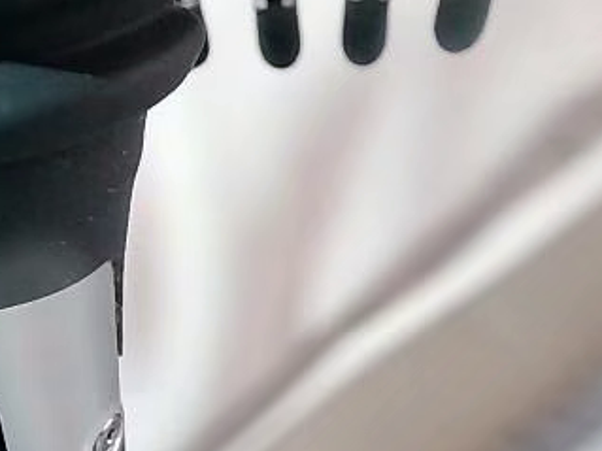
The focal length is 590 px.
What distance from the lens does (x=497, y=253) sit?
1.268 feet

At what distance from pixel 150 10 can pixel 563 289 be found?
374 mm

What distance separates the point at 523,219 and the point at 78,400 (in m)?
0.36

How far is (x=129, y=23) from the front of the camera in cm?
5.9

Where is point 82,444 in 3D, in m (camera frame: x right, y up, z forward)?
(-0.030, -0.030, 0.081)

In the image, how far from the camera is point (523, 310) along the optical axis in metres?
0.38

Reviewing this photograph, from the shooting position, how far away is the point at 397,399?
0.36 m

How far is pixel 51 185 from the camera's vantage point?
0.195 feet

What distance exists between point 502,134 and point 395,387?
0.16m

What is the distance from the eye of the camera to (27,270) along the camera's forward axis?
0.209ft

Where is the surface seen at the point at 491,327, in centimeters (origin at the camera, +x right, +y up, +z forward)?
(11.7, -6.3, 37.5)

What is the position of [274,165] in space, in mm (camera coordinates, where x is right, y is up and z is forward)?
(-12, 28, 279)

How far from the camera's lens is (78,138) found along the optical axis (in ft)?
0.19

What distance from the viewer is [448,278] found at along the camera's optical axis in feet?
1.25

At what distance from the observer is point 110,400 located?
8.3 cm
